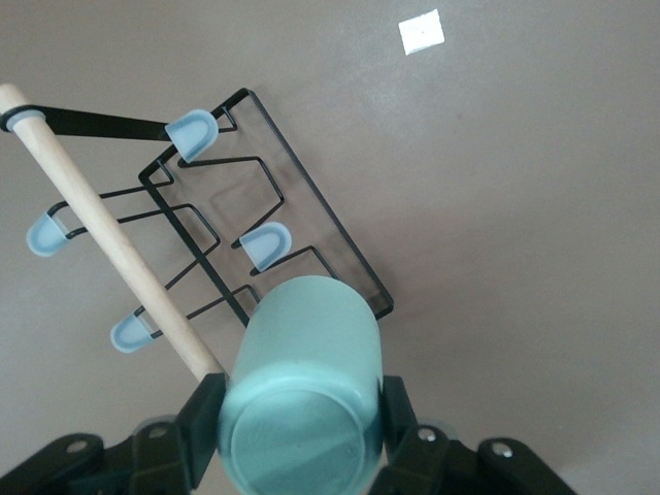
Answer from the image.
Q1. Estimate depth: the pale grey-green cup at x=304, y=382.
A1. around 127 mm

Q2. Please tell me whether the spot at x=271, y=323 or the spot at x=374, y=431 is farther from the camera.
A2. the spot at x=271, y=323

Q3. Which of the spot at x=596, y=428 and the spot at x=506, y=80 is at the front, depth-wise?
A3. the spot at x=506, y=80

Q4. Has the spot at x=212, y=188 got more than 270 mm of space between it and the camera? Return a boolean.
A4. true

